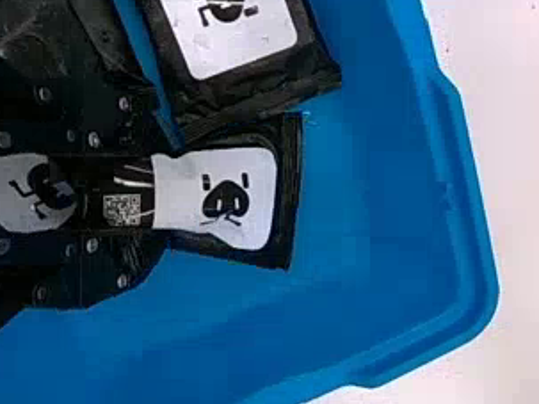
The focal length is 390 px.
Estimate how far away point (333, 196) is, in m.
0.234
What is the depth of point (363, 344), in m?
0.186
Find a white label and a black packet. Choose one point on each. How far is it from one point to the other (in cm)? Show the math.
White label: at (230, 18), depth ≈ 18.5 cm
Black packet: at (237, 73), depth ≈ 19.3 cm
Gap across the image ≈ 2.5 cm
Depth gap = 19.3 - 18.5 = 0.8 cm
Distance = sqrt(gap across the image^2 + depth gap^2) = sqrt(2.5^2 + 0.8^2) = 2.6 cm
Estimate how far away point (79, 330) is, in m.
0.215
